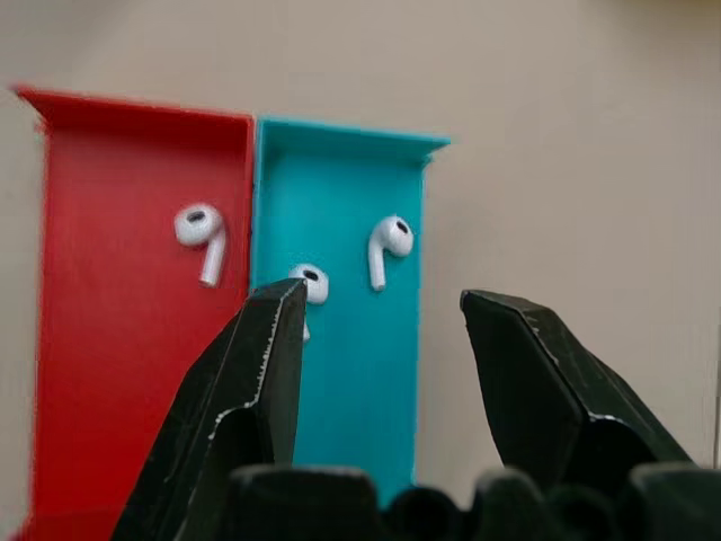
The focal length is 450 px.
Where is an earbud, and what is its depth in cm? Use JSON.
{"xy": [198, 222], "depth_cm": 16.3}
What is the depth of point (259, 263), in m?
0.17
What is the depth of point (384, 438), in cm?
18.5
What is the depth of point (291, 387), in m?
0.08
